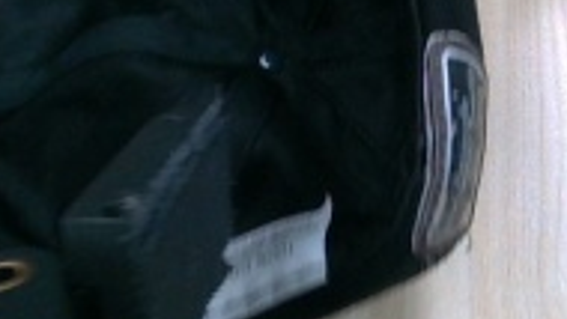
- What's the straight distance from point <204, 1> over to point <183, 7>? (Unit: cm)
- Around 0.7 centimeters.
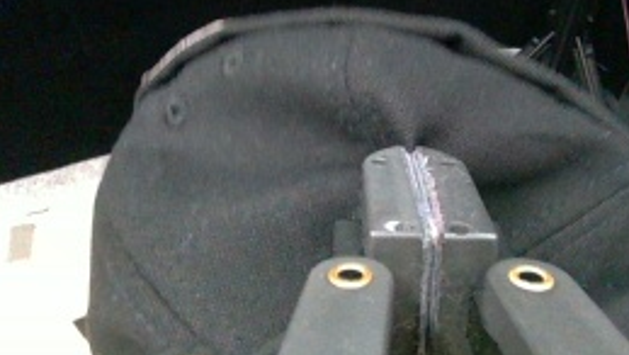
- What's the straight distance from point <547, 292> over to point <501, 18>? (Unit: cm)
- Around 136.9 centimeters.
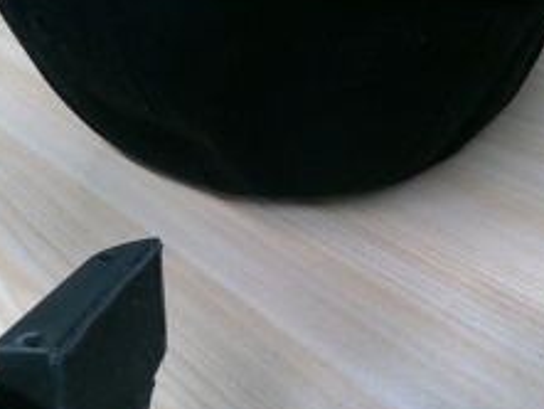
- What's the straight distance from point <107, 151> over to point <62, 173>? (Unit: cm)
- Around 1.8 centimeters.
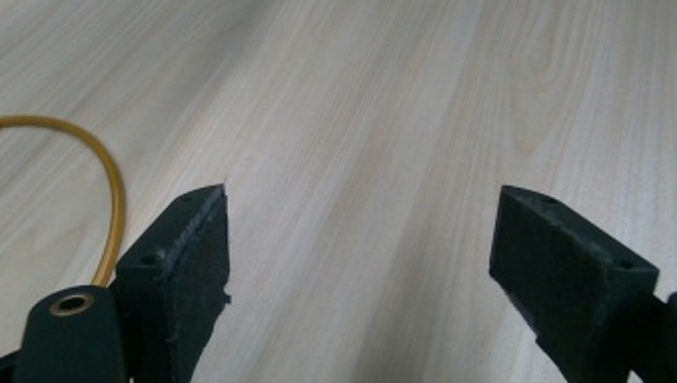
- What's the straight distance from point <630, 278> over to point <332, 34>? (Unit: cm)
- Around 20.3 centimeters.
